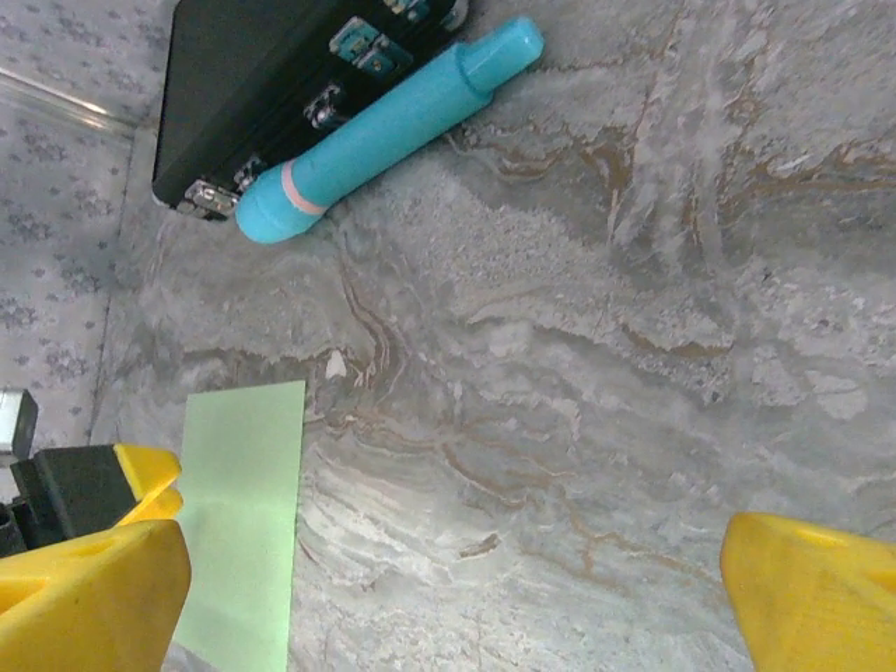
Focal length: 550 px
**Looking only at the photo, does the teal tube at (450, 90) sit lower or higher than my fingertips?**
higher

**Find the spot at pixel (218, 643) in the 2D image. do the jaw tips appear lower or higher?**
higher

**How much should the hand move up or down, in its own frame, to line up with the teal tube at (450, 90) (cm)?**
6.7 cm up

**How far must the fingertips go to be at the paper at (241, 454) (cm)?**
~35.0 cm

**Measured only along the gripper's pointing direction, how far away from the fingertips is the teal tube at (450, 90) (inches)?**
~8.7 in

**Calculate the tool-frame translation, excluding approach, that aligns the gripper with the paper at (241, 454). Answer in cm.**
15.4 cm left; 17.8 cm down

